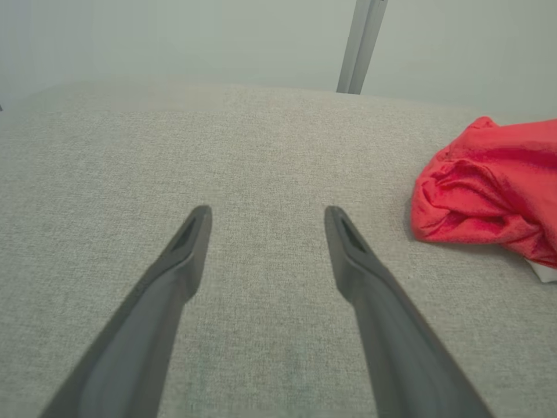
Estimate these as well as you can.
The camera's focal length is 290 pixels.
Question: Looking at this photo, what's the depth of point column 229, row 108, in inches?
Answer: 12.9 inches

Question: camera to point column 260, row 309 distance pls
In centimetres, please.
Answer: 16.5 centimetres

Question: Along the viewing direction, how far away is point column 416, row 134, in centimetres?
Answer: 32.3 centimetres

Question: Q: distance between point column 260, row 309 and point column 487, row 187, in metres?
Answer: 0.174 metres

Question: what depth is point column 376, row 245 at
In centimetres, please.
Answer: 20.2 centimetres

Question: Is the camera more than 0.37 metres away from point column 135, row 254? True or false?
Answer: False

